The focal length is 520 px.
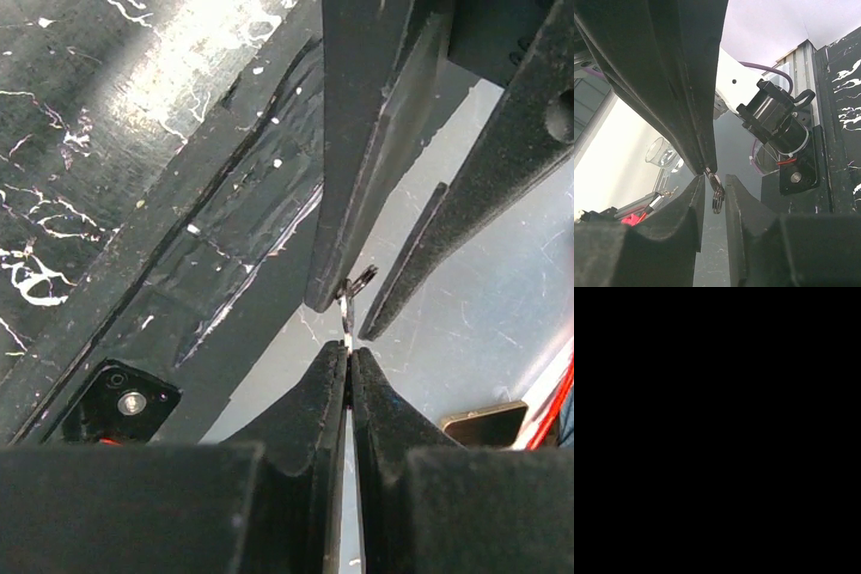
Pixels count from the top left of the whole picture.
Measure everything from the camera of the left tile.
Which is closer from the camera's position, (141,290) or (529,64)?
(529,64)

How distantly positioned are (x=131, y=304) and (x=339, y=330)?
0.182m

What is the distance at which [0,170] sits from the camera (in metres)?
0.318

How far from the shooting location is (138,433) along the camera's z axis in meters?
0.429

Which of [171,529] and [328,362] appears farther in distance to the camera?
[328,362]

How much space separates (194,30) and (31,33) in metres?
0.087

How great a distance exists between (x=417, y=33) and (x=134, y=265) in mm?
317

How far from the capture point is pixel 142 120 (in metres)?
0.335

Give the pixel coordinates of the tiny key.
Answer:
[350,321]

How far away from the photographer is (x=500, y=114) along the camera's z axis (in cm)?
8.6

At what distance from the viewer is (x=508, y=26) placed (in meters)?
0.111

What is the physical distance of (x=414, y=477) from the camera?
3.7 centimetres

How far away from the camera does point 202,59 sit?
33.3 centimetres

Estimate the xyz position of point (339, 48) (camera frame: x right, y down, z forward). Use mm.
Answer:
(10, -43, 94)

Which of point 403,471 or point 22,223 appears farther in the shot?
point 22,223

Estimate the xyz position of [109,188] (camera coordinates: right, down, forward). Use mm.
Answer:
(-111, -62, 345)

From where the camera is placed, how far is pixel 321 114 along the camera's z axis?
38.1cm

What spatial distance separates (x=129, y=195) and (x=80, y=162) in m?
0.035
